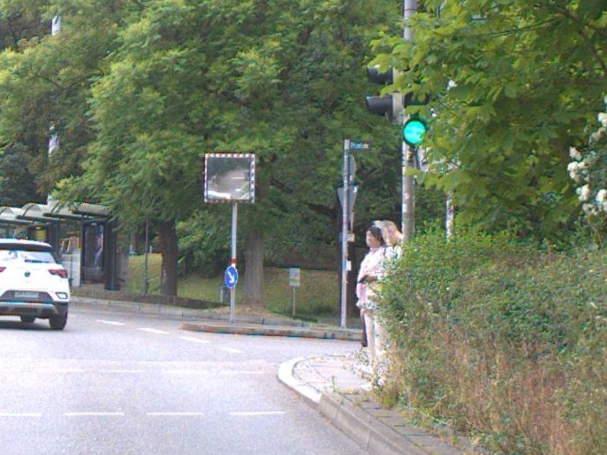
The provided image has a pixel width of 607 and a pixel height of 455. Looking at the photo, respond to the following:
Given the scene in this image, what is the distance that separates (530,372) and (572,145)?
3.39m

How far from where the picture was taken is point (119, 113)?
33062 mm

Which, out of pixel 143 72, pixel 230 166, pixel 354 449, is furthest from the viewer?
pixel 143 72

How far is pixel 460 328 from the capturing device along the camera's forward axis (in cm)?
1035

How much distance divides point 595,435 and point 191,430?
4570mm

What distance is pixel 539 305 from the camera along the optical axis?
8.76m

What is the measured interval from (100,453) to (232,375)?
6.04 meters

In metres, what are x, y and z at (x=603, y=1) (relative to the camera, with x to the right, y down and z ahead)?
(2.02, -1.47, 10.03)

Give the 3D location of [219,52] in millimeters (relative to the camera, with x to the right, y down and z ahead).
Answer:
(-1941, -3871, 33233)

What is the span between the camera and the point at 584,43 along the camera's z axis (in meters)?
11.8

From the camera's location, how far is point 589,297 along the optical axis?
780cm

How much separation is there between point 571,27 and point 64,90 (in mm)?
28641

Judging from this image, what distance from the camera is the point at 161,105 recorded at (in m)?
33.0

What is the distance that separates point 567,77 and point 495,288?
6.17 ft

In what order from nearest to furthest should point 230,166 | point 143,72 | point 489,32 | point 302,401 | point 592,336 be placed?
point 592,336 < point 489,32 < point 302,401 < point 230,166 < point 143,72

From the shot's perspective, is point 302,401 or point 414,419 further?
point 302,401

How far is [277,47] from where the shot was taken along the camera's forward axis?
3252 cm

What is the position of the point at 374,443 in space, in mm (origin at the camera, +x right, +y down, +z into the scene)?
(491, 1460, 10291)

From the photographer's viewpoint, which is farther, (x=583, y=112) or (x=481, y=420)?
(x=583, y=112)

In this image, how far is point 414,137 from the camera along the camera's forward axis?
12.9m

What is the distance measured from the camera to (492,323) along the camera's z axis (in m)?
9.69

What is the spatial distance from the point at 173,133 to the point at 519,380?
25.1 metres
